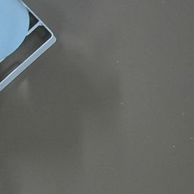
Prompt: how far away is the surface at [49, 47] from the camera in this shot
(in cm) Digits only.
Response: 45

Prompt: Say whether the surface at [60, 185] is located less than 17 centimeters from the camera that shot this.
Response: no

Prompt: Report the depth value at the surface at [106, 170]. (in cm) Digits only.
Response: 40

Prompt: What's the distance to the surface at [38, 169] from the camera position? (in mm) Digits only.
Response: 413

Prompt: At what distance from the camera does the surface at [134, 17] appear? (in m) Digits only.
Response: 0.44

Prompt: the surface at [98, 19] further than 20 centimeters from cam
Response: yes

